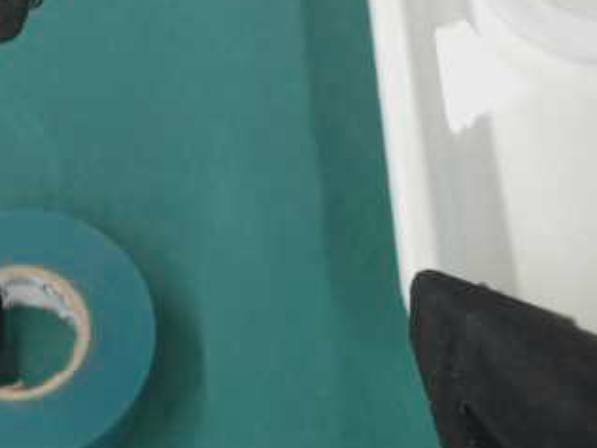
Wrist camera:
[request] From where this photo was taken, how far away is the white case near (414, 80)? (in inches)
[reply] around 13.3 inches
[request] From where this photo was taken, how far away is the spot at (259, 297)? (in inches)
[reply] around 13.1 inches
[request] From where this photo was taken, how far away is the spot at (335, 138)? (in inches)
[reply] around 14.1 inches
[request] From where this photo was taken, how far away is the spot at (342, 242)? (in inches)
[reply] around 13.5 inches
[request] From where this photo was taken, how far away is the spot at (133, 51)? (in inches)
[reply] around 14.4 inches
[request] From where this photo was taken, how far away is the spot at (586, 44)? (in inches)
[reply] around 14.7 inches
